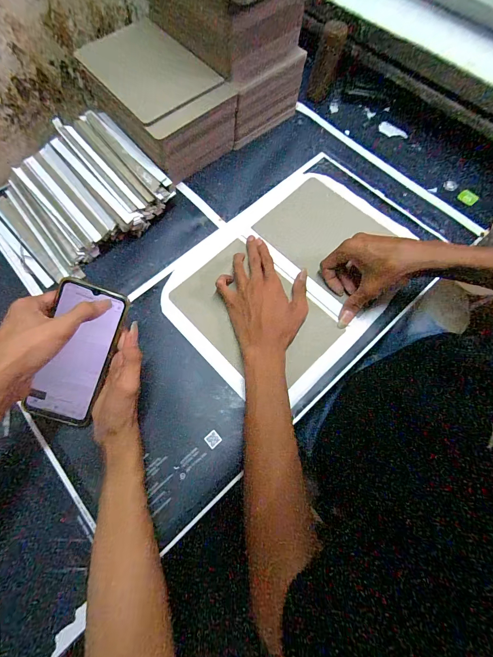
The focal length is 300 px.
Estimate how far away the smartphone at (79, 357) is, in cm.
35.2
